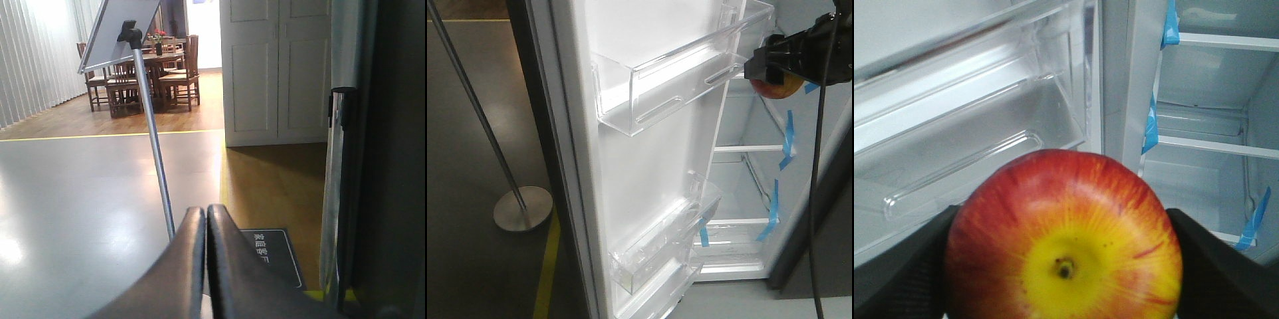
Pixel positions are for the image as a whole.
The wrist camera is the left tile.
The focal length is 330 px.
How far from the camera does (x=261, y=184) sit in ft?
7.49

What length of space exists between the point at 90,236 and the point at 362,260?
135.3 cm

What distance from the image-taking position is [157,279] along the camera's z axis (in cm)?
7.2

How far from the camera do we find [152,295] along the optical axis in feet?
0.21

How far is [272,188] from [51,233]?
1382 mm

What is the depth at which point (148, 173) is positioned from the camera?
257.7 cm

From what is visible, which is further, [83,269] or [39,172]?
[39,172]

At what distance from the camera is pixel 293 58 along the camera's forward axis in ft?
9.03

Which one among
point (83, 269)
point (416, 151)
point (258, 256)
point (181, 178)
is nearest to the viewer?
point (258, 256)

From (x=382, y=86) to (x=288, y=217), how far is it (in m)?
1.10

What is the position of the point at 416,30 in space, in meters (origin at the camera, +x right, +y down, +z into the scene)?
(0.498, -0.269, 0.765)

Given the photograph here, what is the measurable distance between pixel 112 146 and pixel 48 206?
116.7 cm

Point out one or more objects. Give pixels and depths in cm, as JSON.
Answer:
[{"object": "slanted metal pole", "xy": [154, 147], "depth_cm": 100.0}]

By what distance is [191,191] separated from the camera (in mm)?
2248

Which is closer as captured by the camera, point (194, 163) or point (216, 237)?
point (216, 237)

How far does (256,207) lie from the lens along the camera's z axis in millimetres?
2003

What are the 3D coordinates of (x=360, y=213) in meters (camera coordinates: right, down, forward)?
(0.532, 0.225, 1.110)

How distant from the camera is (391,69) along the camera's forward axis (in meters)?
0.89
